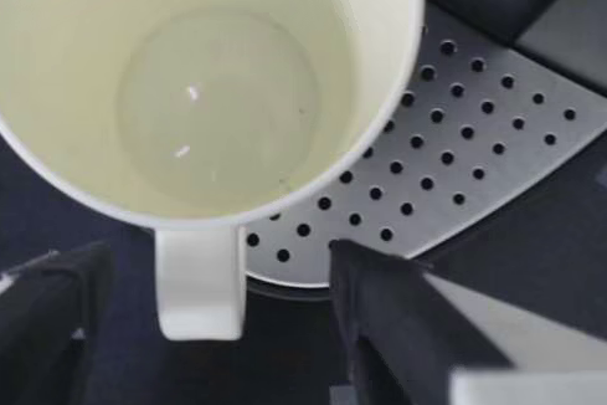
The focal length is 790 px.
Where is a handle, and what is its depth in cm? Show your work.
Position in the image: (200, 270)
Endpoints: (156, 285), (245, 283)
Size in the image = sqrt((245 - 156)^2 + (285 - 283)^2) = 89 px
True size: about 1.8 cm
Distance from the camera = focal length * true size / size in the image = 790 * 1.8 / 89 = 16.0 cm
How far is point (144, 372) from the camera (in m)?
0.250
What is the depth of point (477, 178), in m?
0.216
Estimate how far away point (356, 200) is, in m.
0.215
